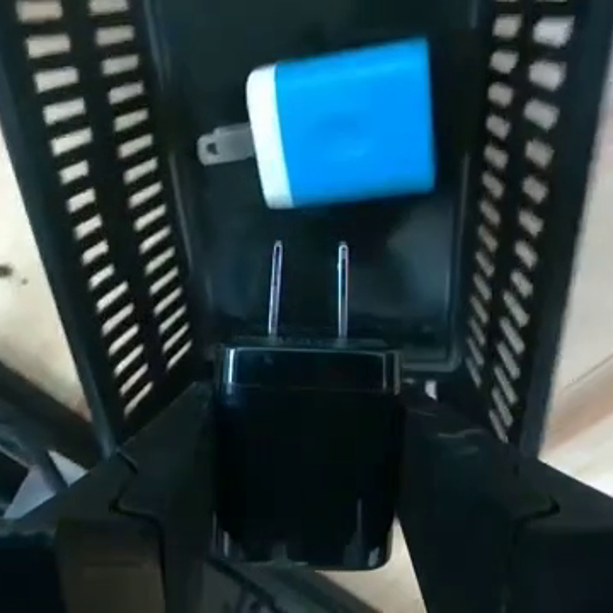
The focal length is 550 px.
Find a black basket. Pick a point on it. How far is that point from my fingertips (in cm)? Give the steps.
Where the fingertips would meet: pixel (303, 399), depth ≈ 11.0 cm
Black basket: pixel (116, 74), depth ≈ 14.1 cm
Ahead = object depth - fingertip depth = 14.1 - 11.0 = 3.1 cm
Right of the fingertips ≈ -4.5 cm
Down from the fingertips ≈ -7.8 cm
Total distance = √(ahead² + right² + down²) = √(3.1² + (-4.5)² + (-7.8)²) = 9.5 cm
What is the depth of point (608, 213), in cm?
14.5
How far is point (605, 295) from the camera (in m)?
0.155
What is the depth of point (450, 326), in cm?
16.7
